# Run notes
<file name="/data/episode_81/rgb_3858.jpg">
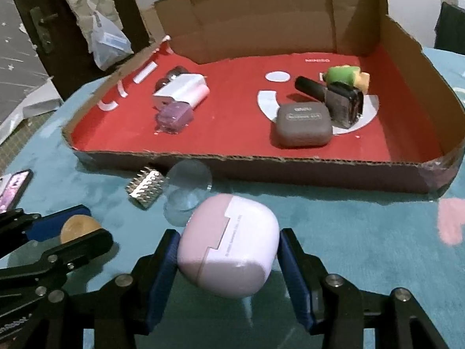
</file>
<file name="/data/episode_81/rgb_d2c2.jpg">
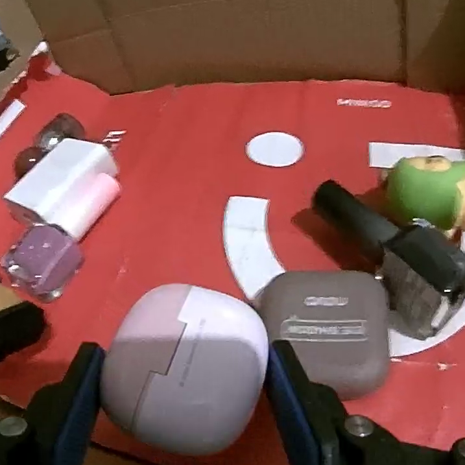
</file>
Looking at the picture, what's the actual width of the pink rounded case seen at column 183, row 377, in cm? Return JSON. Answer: {"estimate_cm": 4.5}
